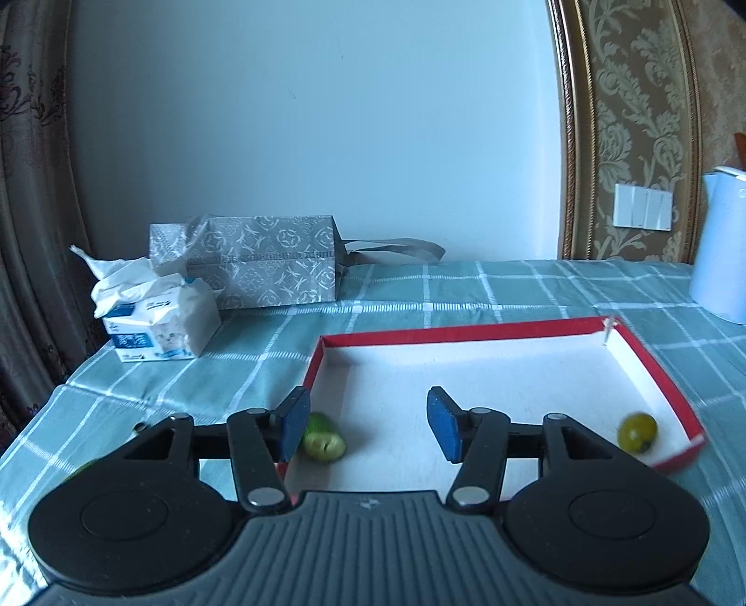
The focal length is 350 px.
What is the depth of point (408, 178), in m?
0.68
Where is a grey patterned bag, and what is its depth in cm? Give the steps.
Position in the image: (260, 265)
Opposite edges: (297, 216), (297, 303)
Apparent span = 303 - 216 = 87 px
Real span ≈ 11.6 cm
Distance = focal length * real span / apparent span = 350 * 11.6 / 87 = 46.7 cm
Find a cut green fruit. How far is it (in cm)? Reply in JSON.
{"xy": [324, 438], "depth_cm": 23.2}
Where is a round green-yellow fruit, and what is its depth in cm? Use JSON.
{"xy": [637, 431], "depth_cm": 18.8}
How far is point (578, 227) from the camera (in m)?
0.59
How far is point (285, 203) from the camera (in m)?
0.73
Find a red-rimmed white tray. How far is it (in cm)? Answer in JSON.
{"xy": [456, 333], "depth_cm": 34.0}
